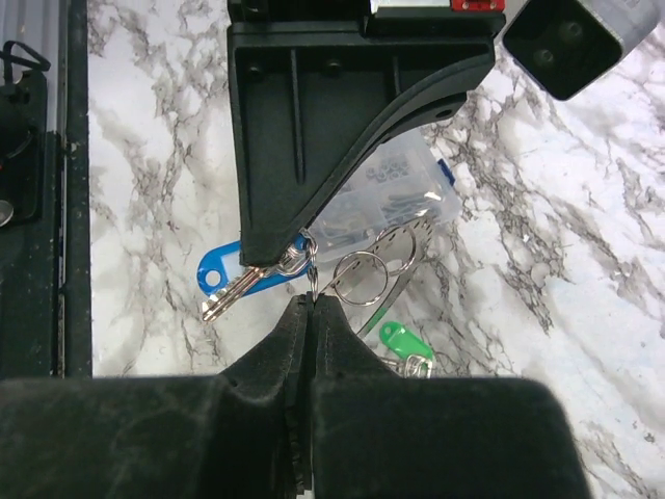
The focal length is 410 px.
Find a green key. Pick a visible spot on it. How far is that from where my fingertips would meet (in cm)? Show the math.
Where the fingertips would meet: pixel (319, 306), depth ≈ 14.9 cm
Green key: pixel (396, 337), depth ≈ 34.2 cm
Ahead = object depth - fingertip depth = 34.2 - 14.9 = 19.3 cm
Right of the fingertips ≈ 5.7 cm
Down from the fingertips ≈ 5.2 cm
Distance = √(ahead² + right² + down²) = √(19.3² + 5.7² + 5.2²) = 20.8 cm
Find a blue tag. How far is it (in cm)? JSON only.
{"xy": [220, 267], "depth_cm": 16.1}
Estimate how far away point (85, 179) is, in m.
0.410
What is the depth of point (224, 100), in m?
0.451
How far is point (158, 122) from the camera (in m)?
0.437
